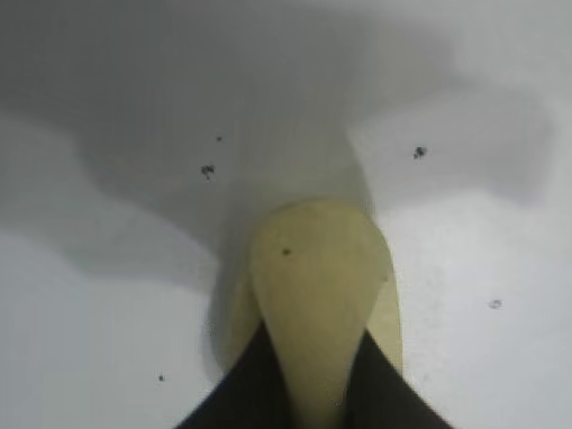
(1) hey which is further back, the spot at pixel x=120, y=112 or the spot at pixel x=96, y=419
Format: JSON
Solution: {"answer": "spot at pixel x=96, y=419"}
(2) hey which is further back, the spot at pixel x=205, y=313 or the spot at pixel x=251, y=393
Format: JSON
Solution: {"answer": "spot at pixel x=205, y=313"}
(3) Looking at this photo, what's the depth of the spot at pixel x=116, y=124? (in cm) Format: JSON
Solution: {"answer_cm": 12.1}
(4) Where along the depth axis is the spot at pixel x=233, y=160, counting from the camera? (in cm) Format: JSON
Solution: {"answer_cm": 12.2}
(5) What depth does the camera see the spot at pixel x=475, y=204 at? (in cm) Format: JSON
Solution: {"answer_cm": 12.3}
